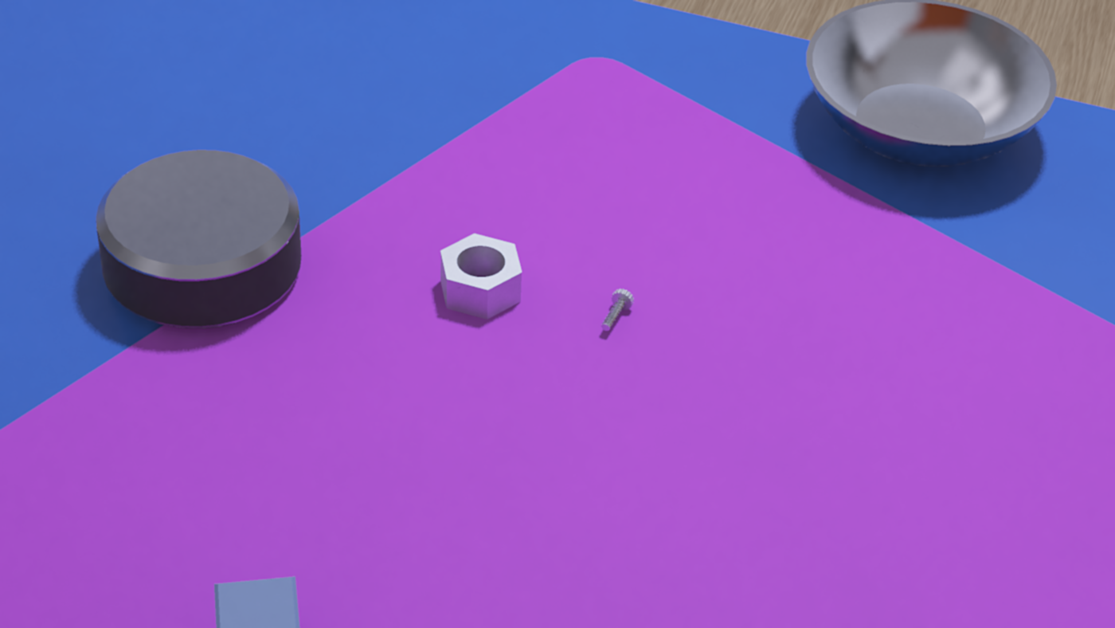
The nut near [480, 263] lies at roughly 36.7 inches from the camera.
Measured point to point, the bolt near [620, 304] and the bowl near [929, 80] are 9.1 inches apart.
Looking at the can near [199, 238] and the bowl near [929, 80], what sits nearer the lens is the can.
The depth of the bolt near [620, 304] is 36.1 inches.
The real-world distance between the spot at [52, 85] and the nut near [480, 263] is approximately 9.6 inches.
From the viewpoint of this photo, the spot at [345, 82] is 40.9 inches away.
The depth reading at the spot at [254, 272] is 35.1 inches.
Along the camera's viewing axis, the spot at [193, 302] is 35.1 inches out.
